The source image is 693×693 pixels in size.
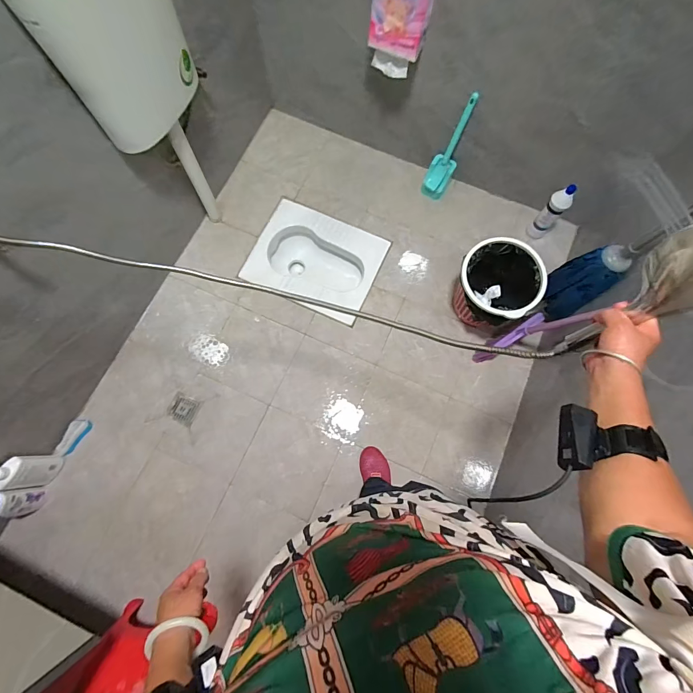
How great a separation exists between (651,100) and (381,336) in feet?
3.480

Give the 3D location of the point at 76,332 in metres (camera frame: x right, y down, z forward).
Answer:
(-0.937, -0.046, 1.248)

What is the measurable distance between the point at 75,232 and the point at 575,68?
157.6 centimetres

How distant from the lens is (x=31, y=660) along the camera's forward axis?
0.677 meters

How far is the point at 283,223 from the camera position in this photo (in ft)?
5.224

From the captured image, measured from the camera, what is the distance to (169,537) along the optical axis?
1243 mm

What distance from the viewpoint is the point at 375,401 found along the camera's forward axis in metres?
1.353

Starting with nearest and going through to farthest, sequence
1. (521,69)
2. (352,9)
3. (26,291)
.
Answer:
(26,291), (521,69), (352,9)

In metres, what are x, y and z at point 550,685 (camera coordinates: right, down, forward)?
(0.091, 0.151, 0.159)

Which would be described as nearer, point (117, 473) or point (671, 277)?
point (671, 277)

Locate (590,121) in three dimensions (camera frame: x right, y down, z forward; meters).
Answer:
(0.793, -0.729, 1.181)

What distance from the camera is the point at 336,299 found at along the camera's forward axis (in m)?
1.505

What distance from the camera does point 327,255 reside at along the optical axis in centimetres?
166.2

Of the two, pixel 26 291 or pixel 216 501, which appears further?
pixel 216 501

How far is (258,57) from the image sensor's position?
146.6cm

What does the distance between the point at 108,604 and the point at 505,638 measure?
58.17 inches

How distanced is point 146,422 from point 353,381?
81.7cm

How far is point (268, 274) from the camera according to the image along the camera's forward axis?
61.69 inches

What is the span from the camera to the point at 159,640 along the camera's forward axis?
0.456 metres

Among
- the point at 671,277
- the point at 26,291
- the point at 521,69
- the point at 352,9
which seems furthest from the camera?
the point at 352,9

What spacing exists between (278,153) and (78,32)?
37.27 inches

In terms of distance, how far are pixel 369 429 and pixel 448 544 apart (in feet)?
3.533

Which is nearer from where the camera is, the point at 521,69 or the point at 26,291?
the point at 26,291
